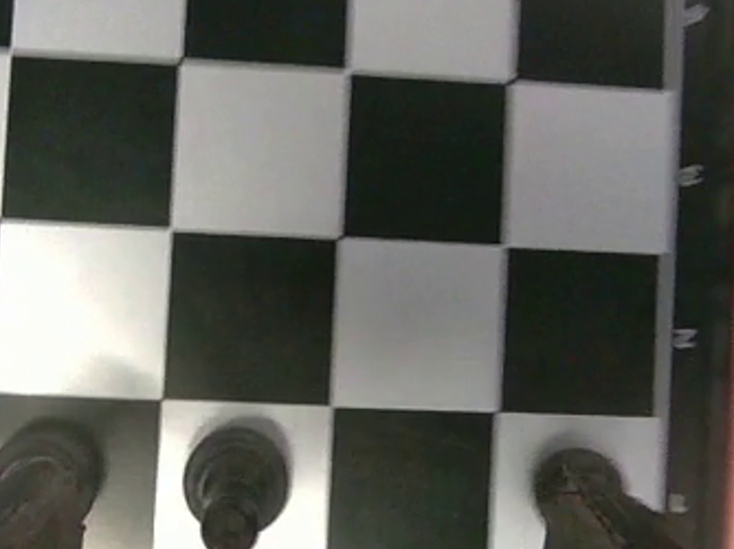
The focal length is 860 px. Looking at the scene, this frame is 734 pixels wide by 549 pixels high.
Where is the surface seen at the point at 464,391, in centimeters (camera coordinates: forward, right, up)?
(16.7, 1.8, -2.2)

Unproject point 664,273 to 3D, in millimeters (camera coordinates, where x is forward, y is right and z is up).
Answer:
(171, 57, 0)

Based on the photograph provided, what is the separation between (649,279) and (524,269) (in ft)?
0.08

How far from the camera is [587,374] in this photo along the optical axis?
0.17 metres

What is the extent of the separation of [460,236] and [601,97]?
0.127 ft

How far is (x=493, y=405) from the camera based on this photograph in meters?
0.17

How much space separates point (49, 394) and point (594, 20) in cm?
12.6

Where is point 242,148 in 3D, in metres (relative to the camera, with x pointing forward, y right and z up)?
(0.160, -0.023, 0.024)

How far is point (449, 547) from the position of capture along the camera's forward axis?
0.17m

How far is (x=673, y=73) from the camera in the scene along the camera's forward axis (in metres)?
0.17

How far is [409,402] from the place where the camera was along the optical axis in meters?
0.17

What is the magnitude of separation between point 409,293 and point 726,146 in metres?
0.07

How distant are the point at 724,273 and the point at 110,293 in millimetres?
118

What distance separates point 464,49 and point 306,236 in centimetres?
4.7

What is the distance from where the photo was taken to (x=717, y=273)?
0.565ft

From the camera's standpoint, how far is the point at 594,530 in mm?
85

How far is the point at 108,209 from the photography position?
0.516 ft

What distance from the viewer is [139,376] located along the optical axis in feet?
0.52
